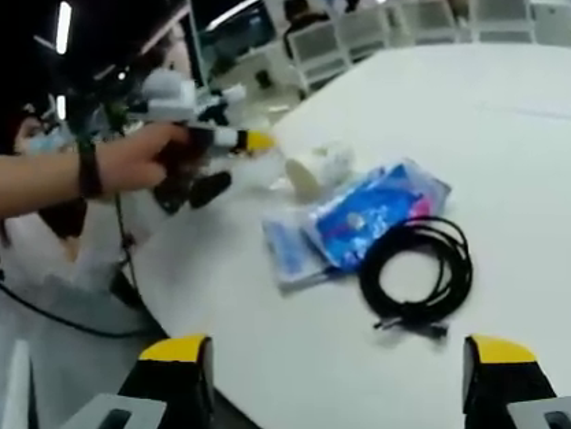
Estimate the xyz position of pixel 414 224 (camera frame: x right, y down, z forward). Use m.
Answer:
(0.131, 0.010, 0.276)

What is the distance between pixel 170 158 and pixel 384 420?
1.180 feet

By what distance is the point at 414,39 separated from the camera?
2.00m

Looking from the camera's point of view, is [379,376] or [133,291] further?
[133,291]

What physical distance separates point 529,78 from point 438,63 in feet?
1.00

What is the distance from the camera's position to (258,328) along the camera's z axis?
0.941 ft

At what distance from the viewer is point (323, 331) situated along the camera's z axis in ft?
0.83

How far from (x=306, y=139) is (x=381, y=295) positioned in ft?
1.39

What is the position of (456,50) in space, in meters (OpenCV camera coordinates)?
(0.560, -0.567, 0.744)

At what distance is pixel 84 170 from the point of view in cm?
26.6

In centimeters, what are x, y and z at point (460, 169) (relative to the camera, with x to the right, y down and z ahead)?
(22.9, -6.0, 32.9)

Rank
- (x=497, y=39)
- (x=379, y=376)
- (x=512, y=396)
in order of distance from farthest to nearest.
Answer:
(x=497, y=39)
(x=379, y=376)
(x=512, y=396)

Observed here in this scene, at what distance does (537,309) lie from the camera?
162 mm

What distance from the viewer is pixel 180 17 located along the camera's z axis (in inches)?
19.61

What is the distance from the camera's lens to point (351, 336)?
0.24 metres

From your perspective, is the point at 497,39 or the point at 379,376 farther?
the point at 497,39

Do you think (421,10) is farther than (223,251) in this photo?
Yes

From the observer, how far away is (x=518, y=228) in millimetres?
225

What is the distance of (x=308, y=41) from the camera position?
2.15 meters

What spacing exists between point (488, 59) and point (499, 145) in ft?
1.67

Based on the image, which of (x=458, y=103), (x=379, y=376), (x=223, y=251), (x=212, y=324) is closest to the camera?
(x=379, y=376)

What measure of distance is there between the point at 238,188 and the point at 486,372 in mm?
515

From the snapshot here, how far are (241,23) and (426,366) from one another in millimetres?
4746
